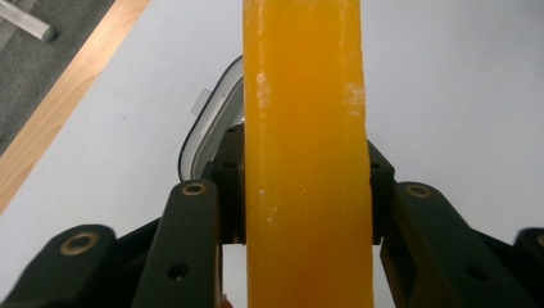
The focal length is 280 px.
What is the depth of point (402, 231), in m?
0.069
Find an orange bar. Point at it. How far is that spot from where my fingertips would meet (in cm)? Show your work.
Where the fingertips would meet: at (284, 142), depth ≈ 10.8 cm
Orange bar: at (308, 214), depth ≈ 7.4 cm
Ahead = object depth - fingertip depth = 7.4 - 10.8 = -3.4 cm
Right of the fingertips ≈ 0.5 cm
Down from the fingertips ≈ 2.1 cm
Total distance = sqrt(ahead^2 + right^2 + down^2) = sqrt((-3.4)^2 + 0.5^2 + 2.1^2) = 4.0 cm
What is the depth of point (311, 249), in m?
0.073
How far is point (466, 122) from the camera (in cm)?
23.6
